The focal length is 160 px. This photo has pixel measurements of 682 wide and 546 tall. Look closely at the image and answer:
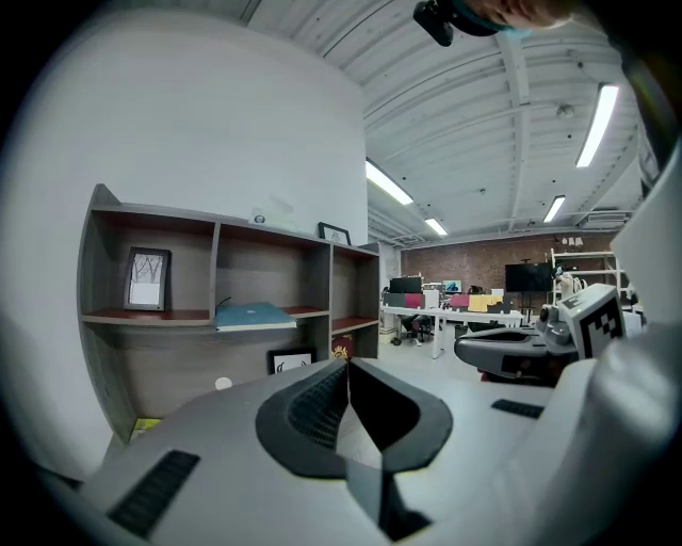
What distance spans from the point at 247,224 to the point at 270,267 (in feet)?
0.606

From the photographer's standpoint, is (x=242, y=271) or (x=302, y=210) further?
(x=302, y=210)

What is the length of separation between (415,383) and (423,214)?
13.437 feet

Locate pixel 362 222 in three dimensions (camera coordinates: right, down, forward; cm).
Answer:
(9.7, -28.2, 79.8)

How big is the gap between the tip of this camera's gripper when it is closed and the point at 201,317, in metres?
0.359

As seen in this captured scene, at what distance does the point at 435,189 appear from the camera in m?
2.460

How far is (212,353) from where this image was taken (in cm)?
35.3

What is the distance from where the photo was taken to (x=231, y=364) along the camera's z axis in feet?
1.267

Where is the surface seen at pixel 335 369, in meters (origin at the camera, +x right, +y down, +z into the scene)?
(-0.006, 0.058, 0.093)

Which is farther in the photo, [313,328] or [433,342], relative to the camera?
[433,342]

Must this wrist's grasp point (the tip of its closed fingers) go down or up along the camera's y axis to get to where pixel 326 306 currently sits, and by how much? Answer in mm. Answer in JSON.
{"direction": "down", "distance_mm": 36}

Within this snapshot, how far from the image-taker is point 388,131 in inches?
57.52

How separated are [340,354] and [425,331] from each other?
3.150 metres

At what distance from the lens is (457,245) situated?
4151 mm

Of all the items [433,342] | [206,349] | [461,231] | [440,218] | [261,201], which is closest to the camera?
[206,349]

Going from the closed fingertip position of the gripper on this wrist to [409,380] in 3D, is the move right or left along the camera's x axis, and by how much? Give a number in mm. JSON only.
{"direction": "right", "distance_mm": 24}

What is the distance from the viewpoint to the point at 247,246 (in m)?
0.438

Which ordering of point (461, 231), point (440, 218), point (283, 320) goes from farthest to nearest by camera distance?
point (461, 231) > point (440, 218) > point (283, 320)

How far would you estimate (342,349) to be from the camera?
2.017 feet

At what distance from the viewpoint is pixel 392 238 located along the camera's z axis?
4.735m

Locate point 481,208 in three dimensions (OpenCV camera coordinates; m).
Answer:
(2.993, -1.506, 2.728)

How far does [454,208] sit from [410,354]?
313.8 centimetres

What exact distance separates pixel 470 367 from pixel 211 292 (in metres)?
2.797

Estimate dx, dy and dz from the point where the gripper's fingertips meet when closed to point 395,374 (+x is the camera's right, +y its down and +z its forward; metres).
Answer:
(0.020, -0.001, -0.033)

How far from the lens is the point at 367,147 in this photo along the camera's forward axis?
1.749 meters

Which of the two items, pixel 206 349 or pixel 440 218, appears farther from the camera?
pixel 440 218

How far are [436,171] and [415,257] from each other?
11.029 feet
